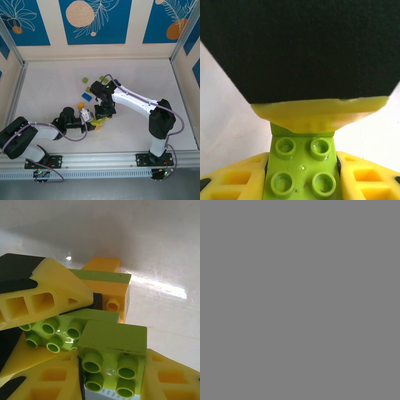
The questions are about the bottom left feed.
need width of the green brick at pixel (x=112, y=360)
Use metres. 0.031 m
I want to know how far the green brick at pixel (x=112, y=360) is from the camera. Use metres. 0.076 m
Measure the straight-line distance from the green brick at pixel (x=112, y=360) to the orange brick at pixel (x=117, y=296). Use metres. 0.047 m
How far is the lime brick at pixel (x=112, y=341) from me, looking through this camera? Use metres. 0.076 m
